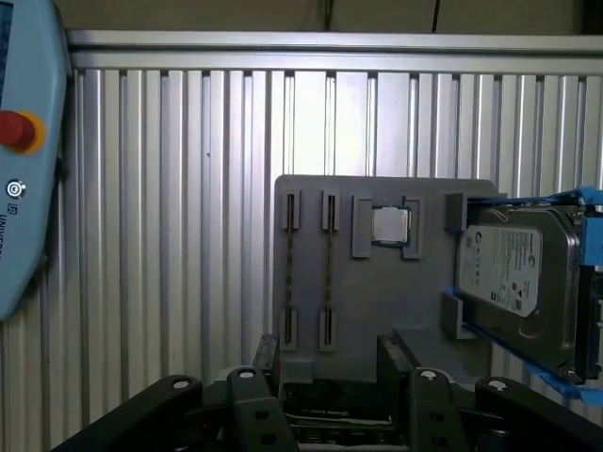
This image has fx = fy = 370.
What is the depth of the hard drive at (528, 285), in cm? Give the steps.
Actual span ≈ 10.2 cm
Edges: (527, 360), (530, 203)
Apparent span = √((530 - 527)² + (360 - 203)²) = 157 px
Distance from the camera = focal length · actual span / apparent span = 370 · 10.2 / 157 = 24.0 cm
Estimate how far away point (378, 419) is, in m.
0.284
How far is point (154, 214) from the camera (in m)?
0.356
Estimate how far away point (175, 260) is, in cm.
35.8
